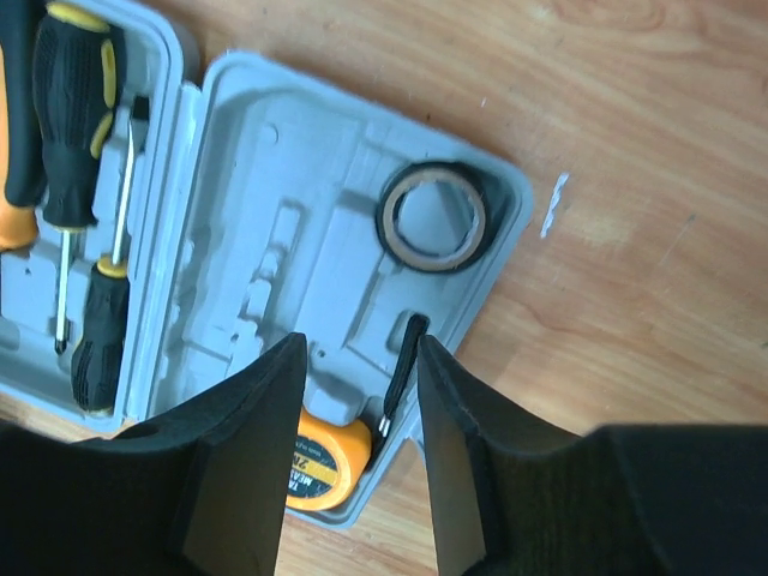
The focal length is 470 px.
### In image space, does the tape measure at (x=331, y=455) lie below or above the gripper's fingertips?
Below

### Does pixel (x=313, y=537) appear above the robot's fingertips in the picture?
No

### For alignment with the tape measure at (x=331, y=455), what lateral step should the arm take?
Left 0.6 inches

